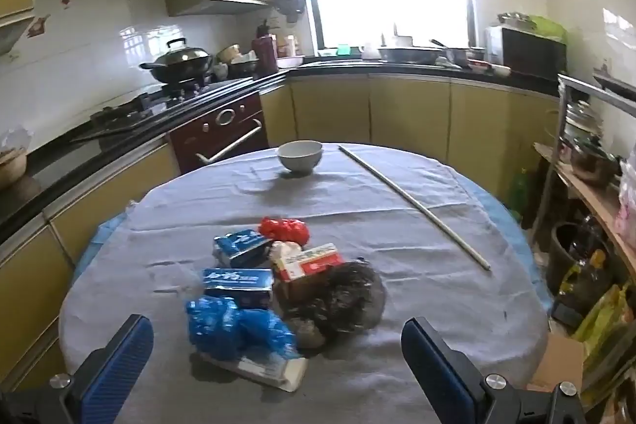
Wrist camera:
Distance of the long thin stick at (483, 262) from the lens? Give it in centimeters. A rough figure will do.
37 cm.

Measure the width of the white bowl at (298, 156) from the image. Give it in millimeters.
Just about 99 mm.

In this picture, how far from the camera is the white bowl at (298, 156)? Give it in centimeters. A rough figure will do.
Close to 66 cm.

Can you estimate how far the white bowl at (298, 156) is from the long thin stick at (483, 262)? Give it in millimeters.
442 mm or so.

